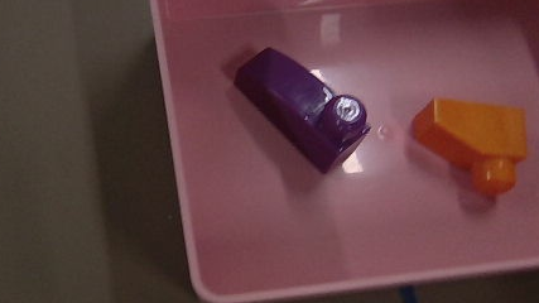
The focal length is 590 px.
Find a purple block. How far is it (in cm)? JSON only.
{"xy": [325, 124], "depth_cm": 37.0}
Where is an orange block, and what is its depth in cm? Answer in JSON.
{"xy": [479, 136], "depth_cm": 38.9}
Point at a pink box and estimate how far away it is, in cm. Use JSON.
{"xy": [405, 13], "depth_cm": 45.2}
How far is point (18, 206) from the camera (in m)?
0.398
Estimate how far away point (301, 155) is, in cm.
41.5
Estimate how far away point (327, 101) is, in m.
0.382
